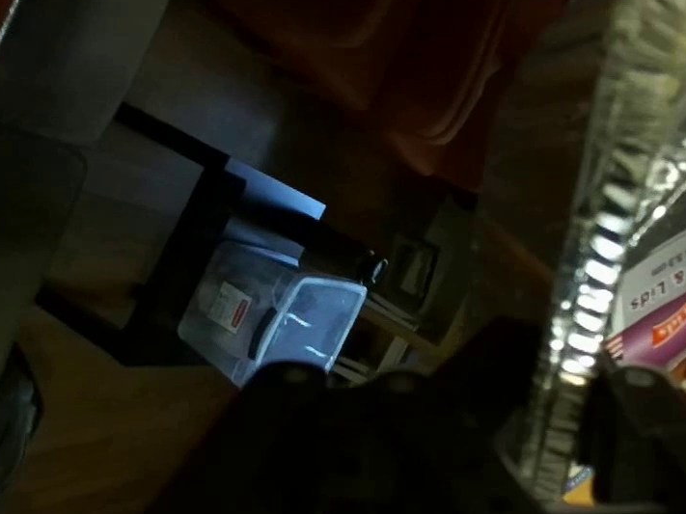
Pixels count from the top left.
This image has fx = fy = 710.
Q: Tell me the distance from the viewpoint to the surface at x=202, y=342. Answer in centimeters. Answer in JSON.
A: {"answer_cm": 170}
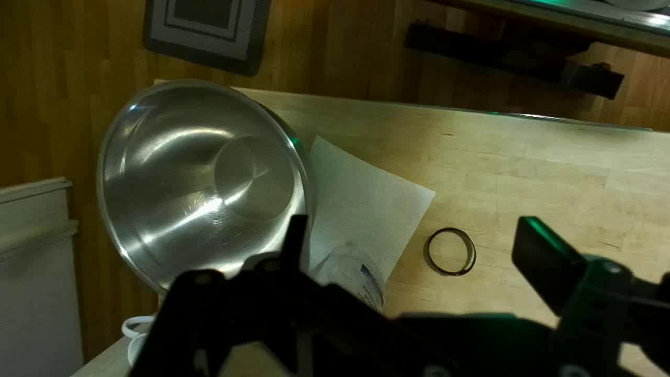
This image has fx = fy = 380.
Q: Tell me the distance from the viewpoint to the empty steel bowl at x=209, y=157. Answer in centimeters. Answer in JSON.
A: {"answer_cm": 53}
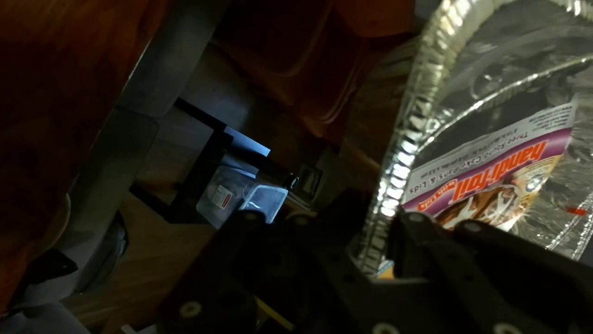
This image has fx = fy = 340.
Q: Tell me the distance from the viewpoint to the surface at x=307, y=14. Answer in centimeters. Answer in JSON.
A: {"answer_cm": 148}
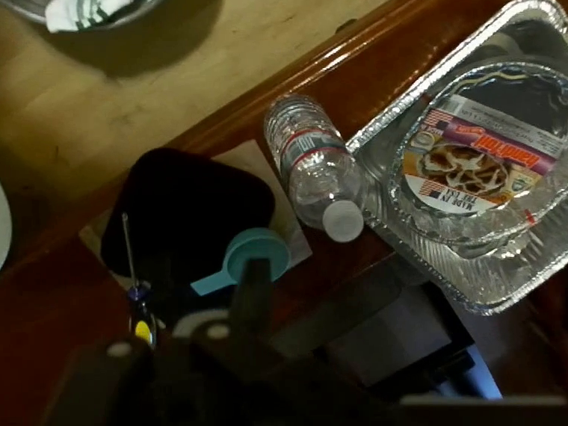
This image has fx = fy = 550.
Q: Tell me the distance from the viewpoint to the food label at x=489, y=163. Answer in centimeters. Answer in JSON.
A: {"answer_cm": 62}
